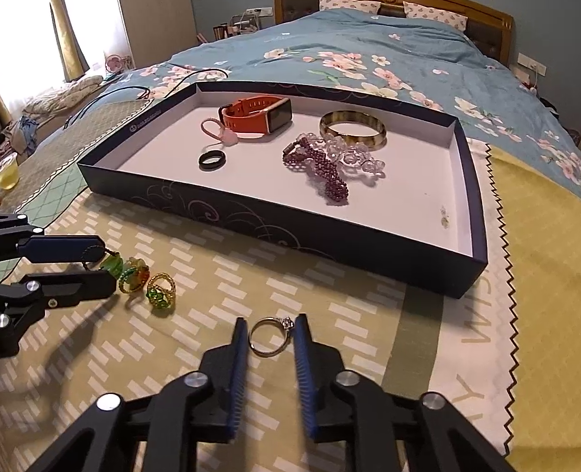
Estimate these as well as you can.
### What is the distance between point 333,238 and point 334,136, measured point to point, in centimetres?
I'd say 12.5 cm.

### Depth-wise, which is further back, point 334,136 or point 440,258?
Farther: point 334,136

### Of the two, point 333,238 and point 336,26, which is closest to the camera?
Point 333,238, by the look of it.

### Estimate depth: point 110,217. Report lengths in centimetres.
It's about 18.7 cm away.

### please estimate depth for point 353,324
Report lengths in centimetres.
Close to 12.9 cm.

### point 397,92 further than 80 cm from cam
no

